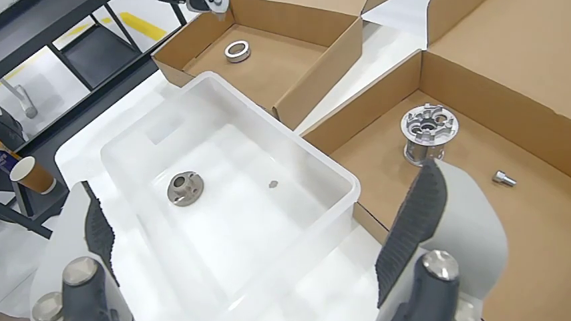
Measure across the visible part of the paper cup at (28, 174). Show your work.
Real span ≈ 11.3 cm
Endpoints: (17, 163), (47, 192)
Apparent span = √((47 − 17)² + (192 − 163)²) = 42 px
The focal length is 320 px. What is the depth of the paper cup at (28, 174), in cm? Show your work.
Distance = focal length × real span ÷ apparent span = 320 × 11.3 ÷ 42 = 86.1 cm
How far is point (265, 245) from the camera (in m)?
0.386
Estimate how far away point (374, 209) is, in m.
0.369
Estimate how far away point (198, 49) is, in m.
0.669
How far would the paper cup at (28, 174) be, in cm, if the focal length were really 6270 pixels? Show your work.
Distance = focal length × real span ÷ apparent span = 6270 × 11.3 ÷ 42 = 1686.9 cm
